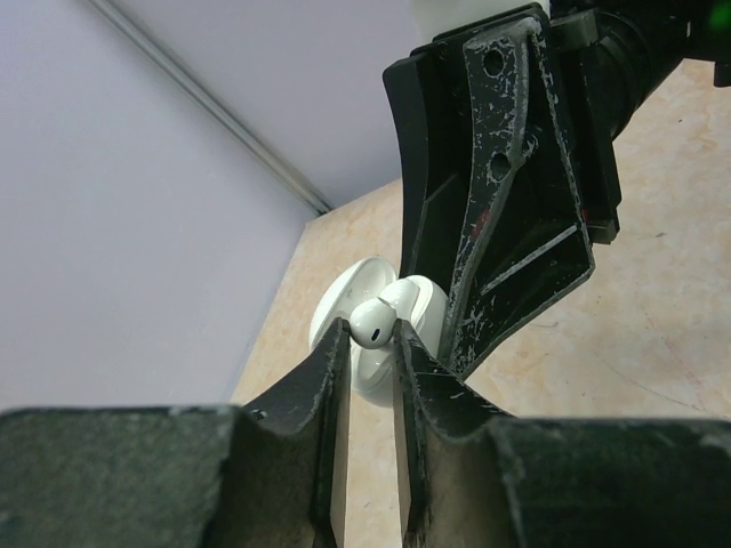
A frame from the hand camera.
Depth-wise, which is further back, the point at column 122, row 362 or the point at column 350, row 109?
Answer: The point at column 350, row 109.
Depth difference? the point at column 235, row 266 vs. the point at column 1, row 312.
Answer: 26.2 cm.
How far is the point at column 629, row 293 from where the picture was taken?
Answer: 37.5 cm.
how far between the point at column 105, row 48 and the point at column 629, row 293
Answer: 80.1 cm.
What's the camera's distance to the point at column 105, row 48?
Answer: 69.1 cm.
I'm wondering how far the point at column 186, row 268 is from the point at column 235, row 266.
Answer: 9.2 cm.
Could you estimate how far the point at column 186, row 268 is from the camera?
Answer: 71.5 cm.
